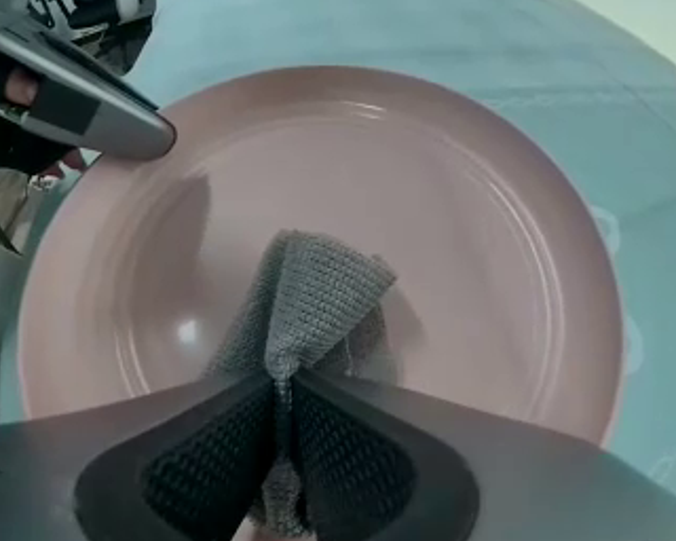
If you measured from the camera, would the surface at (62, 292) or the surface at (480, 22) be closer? the surface at (62, 292)
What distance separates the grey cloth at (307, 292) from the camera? 12 cm
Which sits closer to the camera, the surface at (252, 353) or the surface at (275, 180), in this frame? the surface at (252, 353)
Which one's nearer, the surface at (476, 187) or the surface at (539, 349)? the surface at (539, 349)
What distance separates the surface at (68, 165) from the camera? 14 cm
